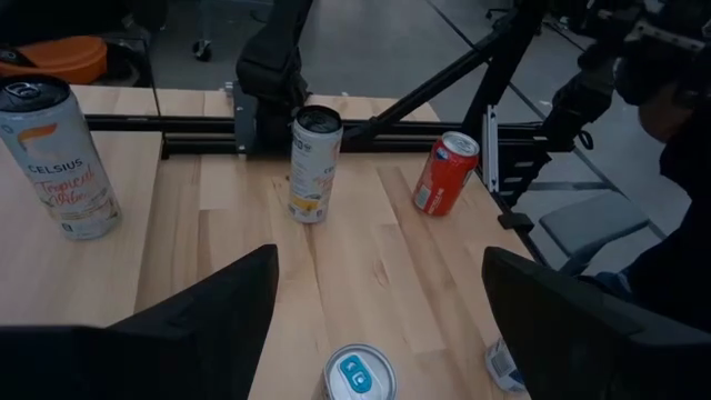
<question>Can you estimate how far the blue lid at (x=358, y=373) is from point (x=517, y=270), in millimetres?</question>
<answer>Around 192 mm.</answer>
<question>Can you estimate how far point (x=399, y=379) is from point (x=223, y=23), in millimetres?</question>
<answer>Around 3214 mm.</answer>
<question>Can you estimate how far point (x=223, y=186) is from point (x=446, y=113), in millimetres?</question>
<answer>Around 2017 mm.</answer>
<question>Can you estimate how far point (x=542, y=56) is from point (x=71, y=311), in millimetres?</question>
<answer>Around 4353 mm.</answer>
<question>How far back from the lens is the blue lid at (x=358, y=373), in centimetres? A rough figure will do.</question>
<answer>Depth: 25 cm.</answer>
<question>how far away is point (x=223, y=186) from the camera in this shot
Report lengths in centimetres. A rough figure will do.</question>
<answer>Its depth is about 52 cm.</answer>
